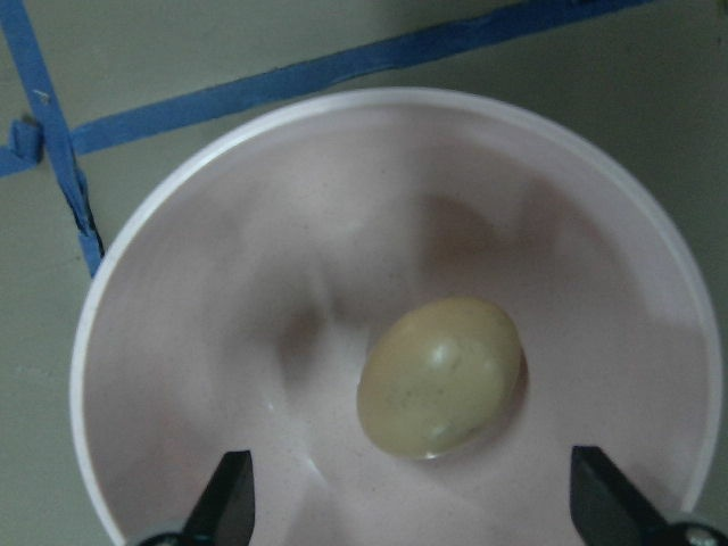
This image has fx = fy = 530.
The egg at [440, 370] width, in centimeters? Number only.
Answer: 5.4
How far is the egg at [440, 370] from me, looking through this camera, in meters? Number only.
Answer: 0.150
